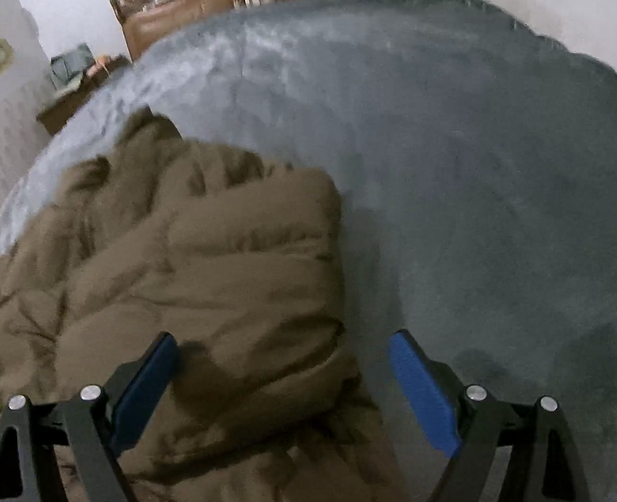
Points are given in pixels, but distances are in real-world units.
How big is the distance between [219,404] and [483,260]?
192mm

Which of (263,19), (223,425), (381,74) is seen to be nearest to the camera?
(223,425)

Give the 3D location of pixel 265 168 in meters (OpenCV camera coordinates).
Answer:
(-0.037, -0.073, 0.250)

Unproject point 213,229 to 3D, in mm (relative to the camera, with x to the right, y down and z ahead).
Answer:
(-55, -12, 163)

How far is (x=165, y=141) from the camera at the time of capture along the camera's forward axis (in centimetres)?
26.2

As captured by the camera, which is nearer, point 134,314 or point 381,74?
point 134,314

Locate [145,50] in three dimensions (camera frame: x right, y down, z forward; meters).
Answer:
(-1.025, -1.328, 1.349)

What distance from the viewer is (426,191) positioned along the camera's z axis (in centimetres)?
24.1

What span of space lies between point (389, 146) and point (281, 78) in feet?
1.09

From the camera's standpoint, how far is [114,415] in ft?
0.19

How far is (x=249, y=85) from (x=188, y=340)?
555 mm

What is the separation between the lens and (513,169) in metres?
0.24

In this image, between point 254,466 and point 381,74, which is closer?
point 254,466

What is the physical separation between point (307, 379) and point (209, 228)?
3.96 inches

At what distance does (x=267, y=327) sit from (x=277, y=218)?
0.221 ft

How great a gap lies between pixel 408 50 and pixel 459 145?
1.270ft

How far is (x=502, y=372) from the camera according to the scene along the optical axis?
0.13 metres

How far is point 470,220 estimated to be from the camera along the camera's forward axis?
0.21 meters

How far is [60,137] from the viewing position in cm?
73.8

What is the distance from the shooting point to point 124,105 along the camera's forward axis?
699 mm

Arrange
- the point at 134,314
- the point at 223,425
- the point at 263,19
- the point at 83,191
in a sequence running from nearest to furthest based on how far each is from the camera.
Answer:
the point at 223,425
the point at 134,314
the point at 83,191
the point at 263,19

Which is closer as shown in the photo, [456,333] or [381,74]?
[456,333]

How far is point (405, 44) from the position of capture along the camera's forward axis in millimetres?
517
